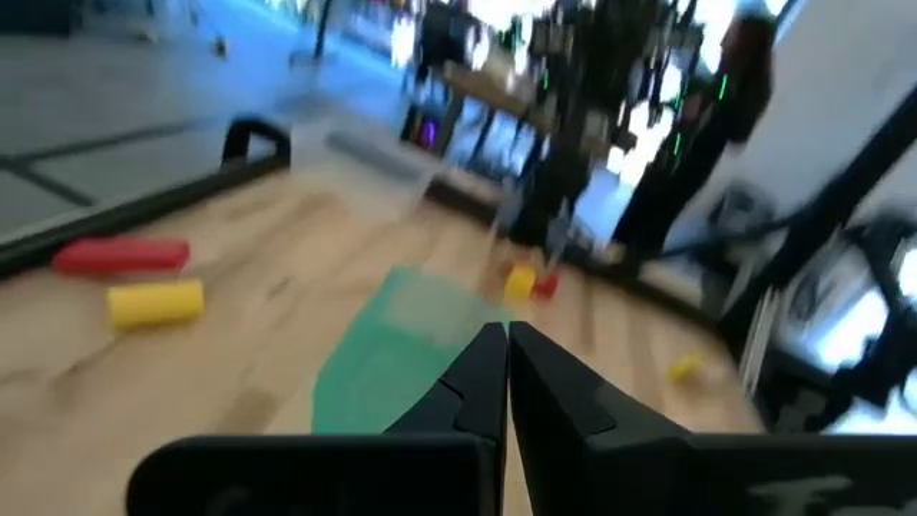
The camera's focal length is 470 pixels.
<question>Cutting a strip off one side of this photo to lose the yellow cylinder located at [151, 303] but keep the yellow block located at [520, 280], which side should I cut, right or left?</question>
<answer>left</answer>
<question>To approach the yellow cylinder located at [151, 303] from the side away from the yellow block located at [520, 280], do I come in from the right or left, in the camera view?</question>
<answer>left</answer>
